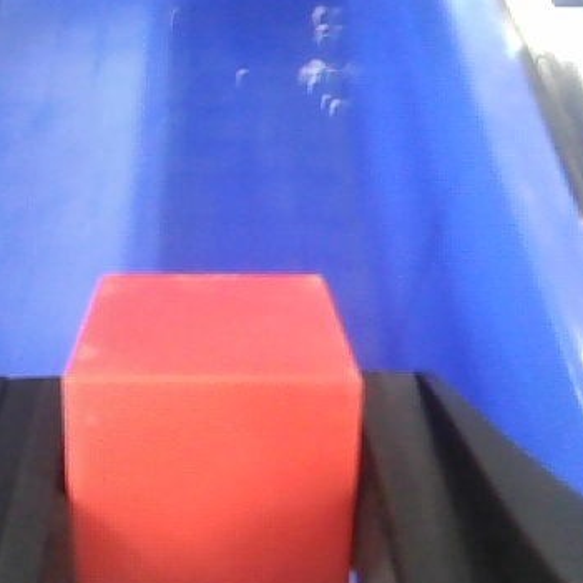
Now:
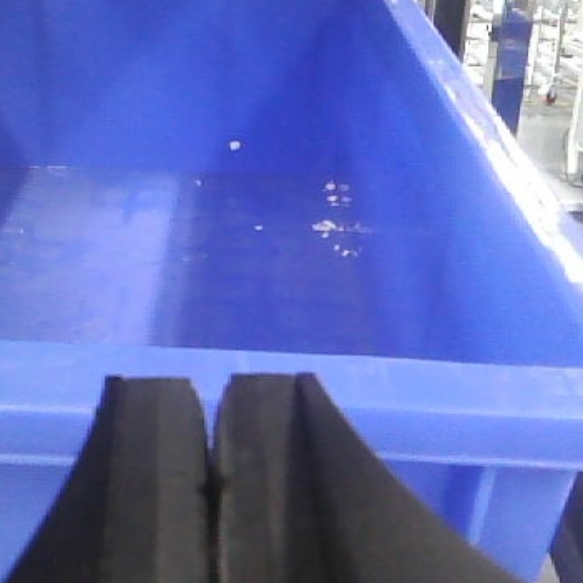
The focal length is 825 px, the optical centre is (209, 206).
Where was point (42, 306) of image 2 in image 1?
[16, 190]
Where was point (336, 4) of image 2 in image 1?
out of view
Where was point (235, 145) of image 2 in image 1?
out of view
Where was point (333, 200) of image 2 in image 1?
[322, 29]
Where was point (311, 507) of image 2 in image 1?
on the gripper
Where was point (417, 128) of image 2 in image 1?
[421, 32]
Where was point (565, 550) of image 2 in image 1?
hidden
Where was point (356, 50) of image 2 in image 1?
out of view
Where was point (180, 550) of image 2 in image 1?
on the gripper
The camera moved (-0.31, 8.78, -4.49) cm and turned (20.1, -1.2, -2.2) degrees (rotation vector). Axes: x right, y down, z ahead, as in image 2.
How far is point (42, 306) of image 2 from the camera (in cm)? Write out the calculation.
Same point in image 1: (16, 190)
Lens distortion: small
Corrected for the turn = (16, 190) rotated by (-20.1, 1.2, 2.2) degrees = (19, 481)
Shift in y = 481 - 306 = 175 px
Pixels from centre = 481 - 206 = 275 px
Depth = (focal length · move down - pixels from centre · move ahead) / shift = (825 · 8.78 - 275 · (-4.49)) / 175 = (7243.5 - (-1234.75)) / 175 = 8478.25 / 175 = 48.4 cm
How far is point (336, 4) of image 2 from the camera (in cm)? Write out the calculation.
Same point in image 1: out of view, so can't triangulate
Depth ≈ 58.3 cm
